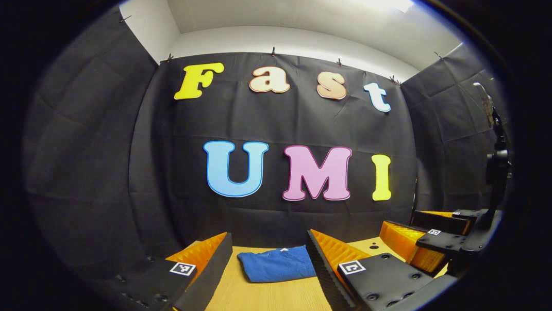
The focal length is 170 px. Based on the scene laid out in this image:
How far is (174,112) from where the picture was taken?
815 millimetres

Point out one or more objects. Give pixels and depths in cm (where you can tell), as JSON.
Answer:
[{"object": "dark stand", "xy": [497, 169]}, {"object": "blue garment", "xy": [276, 265], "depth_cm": 51.8}, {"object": "wooden table", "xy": [267, 309]}]

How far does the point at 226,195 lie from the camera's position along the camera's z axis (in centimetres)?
77.0

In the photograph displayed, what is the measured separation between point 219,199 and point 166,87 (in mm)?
902

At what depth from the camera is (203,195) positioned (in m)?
0.765

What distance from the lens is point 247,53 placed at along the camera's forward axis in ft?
3.075

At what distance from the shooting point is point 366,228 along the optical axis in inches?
30.49

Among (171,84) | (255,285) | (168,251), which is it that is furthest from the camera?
(171,84)

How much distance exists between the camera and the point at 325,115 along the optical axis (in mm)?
884

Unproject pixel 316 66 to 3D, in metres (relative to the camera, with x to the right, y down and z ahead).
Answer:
(0.284, -0.698, 0.957)

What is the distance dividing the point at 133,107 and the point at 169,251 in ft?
3.361

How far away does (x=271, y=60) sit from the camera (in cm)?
93.7

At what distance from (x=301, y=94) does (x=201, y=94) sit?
586mm

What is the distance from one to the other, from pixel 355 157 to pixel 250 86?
74.7 centimetres

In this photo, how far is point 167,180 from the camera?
756 mm

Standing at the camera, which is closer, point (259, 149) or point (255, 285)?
point (255, 285)

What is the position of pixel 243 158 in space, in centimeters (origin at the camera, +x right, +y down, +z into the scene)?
(-16.5, 1.7, 81.1)

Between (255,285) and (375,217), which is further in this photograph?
(375,217)
